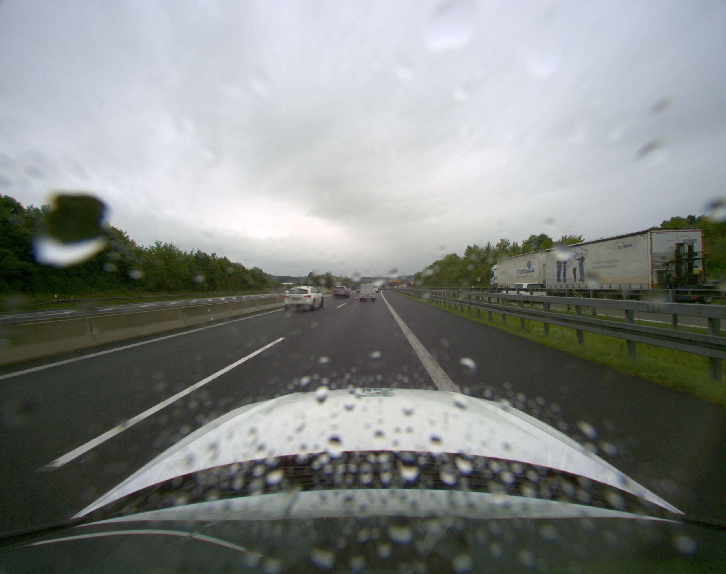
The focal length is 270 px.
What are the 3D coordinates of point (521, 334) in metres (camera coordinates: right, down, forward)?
(4.62, 1.46, 8.20)

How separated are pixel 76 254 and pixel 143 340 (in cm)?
4351

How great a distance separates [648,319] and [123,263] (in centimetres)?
5928

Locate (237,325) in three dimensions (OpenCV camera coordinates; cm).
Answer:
(-550, 166, 1145)

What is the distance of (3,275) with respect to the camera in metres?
27.4

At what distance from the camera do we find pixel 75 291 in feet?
115

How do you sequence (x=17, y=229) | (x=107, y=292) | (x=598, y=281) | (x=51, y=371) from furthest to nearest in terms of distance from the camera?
(x=107, y=292) → (x=17, y=229) → (x=598, y=281) → (x=51, y=371)

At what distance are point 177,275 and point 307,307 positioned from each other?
54.8 m

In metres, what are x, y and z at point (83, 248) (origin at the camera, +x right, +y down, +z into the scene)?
(-39.50, -5.06, 37.75)

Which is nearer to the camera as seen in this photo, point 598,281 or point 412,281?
point 598,281

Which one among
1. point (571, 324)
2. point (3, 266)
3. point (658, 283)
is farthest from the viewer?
point (3, 266)

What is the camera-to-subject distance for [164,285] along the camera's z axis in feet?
168

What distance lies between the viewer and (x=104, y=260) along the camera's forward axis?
40.0m

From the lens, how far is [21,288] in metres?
29.0

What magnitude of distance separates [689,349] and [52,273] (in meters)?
51.4

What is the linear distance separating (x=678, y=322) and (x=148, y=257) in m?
67.1

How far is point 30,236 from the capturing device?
3010 centimetres

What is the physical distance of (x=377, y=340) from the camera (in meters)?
7.62

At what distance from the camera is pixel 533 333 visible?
8531mm

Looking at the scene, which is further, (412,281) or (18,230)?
(412,281)

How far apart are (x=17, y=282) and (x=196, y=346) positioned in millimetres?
39148

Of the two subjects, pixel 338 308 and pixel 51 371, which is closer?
pixel 51 371

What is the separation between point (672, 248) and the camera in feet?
42.5
